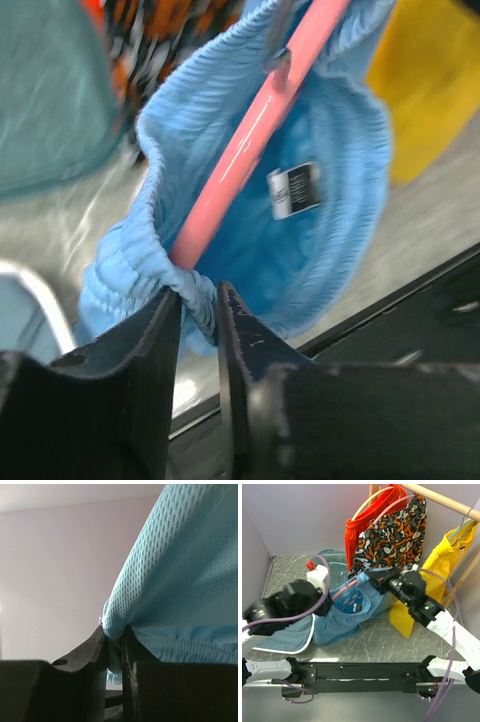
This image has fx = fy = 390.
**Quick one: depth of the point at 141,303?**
139 millimetres.

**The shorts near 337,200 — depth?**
244 millimetres.

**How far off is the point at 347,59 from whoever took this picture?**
180 millimetres.

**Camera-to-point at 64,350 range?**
370 millimetres.

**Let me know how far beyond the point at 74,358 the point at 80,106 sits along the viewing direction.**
427 millimetres.

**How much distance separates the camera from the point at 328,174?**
244 millimetres.

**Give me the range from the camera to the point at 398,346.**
519 millimetres.

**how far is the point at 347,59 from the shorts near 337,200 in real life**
87 millimetres.

